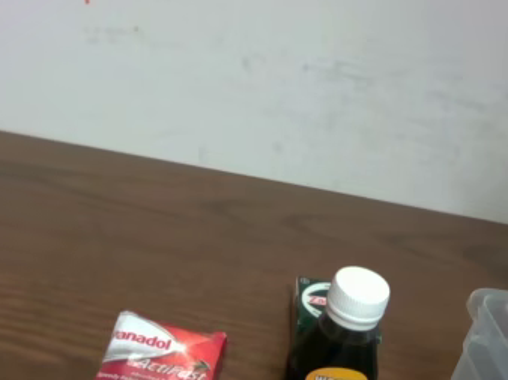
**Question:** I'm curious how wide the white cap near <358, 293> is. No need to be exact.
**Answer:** Approximately 3 cm

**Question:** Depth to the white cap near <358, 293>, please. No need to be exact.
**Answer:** Approximately 25 cm

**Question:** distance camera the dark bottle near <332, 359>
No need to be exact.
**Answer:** Approximately 26 cm

